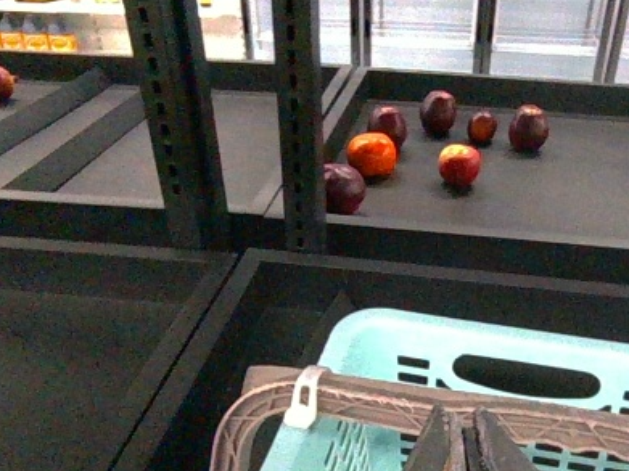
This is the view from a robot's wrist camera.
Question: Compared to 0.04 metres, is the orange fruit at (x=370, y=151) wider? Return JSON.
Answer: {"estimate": true}

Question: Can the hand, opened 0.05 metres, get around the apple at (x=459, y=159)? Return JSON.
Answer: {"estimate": false}

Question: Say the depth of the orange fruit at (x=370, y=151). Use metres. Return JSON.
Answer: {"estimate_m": 1.119}

